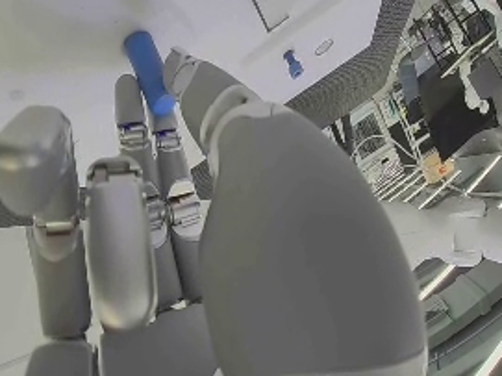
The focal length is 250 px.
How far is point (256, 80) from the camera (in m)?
0.26
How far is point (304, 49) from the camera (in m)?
0.24
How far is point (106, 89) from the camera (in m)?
0.17
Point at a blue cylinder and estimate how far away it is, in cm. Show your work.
Position in the image: (139, 47)
Edges: (135, 34), (166, 114)
Apparent size = √((166 − 135)² + (114 − 34)²) = 86 px
Real size ≈ 4.3 cm
Distance = focal length × real size / apparent size = 250 × 4.3 / 86 = 12.5 cm
